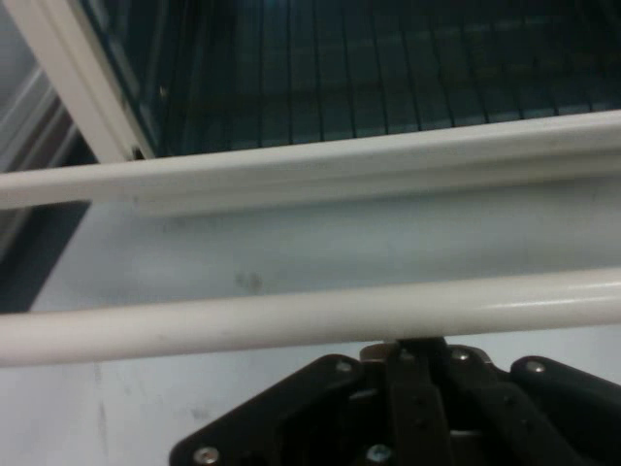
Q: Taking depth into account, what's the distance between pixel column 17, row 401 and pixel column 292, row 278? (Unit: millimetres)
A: 204 mm.
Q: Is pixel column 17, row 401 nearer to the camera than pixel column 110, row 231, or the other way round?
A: Pixel column 17, row 401.
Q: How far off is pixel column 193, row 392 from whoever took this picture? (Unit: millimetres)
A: 389 mm.
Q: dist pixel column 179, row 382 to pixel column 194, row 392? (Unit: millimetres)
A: 14 mm.
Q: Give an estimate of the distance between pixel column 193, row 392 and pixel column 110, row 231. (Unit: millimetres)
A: 164 mm.
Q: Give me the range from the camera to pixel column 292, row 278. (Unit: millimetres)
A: 434 mm.
